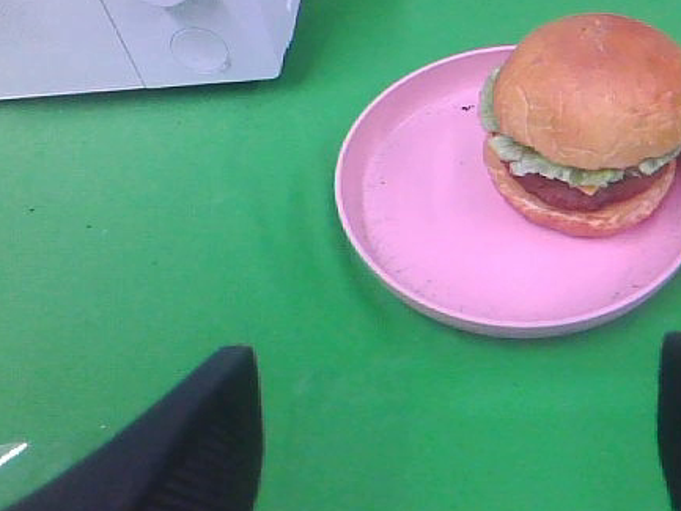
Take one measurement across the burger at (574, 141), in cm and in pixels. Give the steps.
Physical span: about 11.4 cm
Endpoints: (541, 225), (624, 18)
Apparent span = sqrt((624 - 541)^2 + (225 - 18)^2) = 223 px
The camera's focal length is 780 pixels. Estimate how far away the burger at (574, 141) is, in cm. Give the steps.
Distance from the camera = focal length * physical span / apparent span = 780 * 11.4 / 223 = 39.9 cm
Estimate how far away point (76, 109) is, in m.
0.540
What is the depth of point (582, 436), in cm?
36.9
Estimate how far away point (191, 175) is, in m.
0.493
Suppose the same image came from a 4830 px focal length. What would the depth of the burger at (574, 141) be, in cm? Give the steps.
Distance from the camera = focal length * physical span / apparent span = 4830 * 11.4 / 223 = 246.9 cm
